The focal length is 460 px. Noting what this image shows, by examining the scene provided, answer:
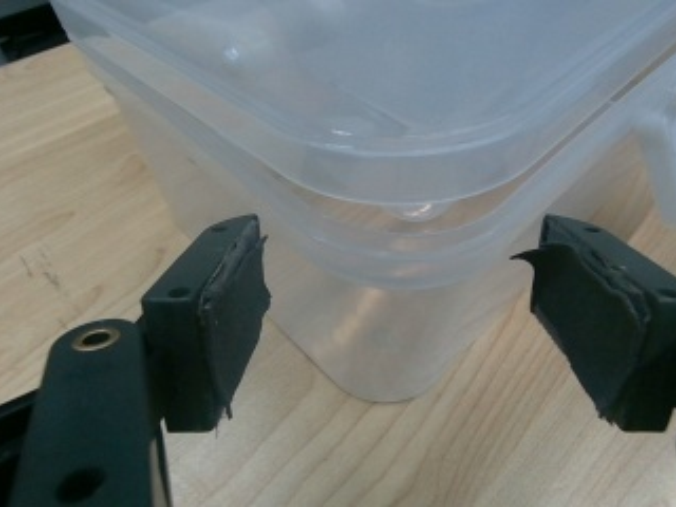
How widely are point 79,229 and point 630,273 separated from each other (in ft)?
0.827

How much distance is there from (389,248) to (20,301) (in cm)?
19.1

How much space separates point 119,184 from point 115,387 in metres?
0.231

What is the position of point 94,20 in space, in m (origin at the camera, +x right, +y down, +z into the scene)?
(-0.088, -0.084, 0.170)

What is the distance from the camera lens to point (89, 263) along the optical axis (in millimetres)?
232

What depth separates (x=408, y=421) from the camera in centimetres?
17.6

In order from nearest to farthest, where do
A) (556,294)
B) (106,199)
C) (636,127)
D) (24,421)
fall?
(24,421)
(556,294)
(636,127)
(106,199)

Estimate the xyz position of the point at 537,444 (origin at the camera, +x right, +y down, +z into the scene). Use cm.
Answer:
(7.5, 7.2, 16.8)

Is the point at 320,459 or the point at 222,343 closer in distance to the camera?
the point at 222,343

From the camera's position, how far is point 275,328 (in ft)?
0.669

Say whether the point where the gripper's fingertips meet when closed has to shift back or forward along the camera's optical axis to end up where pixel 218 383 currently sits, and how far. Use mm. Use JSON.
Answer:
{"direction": "back", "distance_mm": 32}

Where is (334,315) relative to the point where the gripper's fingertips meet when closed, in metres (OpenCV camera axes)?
(-0.018, 0.020, 0.049)

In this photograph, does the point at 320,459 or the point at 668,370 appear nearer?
the point at 668,370

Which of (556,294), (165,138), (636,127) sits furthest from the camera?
(165,138)

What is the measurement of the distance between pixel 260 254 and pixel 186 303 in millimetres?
29

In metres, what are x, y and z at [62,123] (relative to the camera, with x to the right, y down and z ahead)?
(-0.177, -0.084, 0.305)

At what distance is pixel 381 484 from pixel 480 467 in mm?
37

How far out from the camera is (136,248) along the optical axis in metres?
0.237

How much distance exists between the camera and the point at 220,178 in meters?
0.149

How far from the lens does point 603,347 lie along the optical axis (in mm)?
81

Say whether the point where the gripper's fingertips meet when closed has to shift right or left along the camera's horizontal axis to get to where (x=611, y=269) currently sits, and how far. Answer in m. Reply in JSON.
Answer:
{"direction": "right", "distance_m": 0.033}

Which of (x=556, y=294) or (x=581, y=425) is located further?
(x=581, y=425)

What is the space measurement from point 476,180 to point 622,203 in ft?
0.608

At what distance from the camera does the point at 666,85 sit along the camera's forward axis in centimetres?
15.2

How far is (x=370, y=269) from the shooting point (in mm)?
119

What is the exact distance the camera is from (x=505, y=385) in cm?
18.3

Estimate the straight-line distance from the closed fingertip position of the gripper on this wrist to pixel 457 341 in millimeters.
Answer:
86
